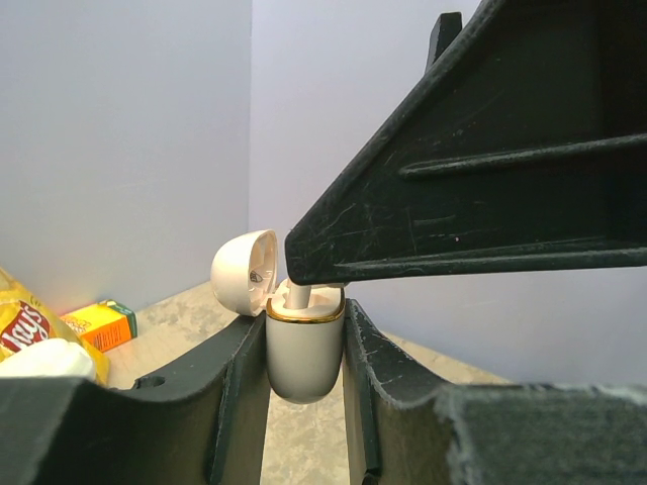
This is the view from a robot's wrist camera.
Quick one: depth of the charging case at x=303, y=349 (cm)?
10.6 cm.
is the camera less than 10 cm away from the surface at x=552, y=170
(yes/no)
Yes.
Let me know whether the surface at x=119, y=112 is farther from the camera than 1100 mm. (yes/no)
No.
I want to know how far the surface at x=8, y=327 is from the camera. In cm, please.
42.2 cm.
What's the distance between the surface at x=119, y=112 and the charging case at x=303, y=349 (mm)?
640 mm.
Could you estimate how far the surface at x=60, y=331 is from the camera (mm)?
493 mm.
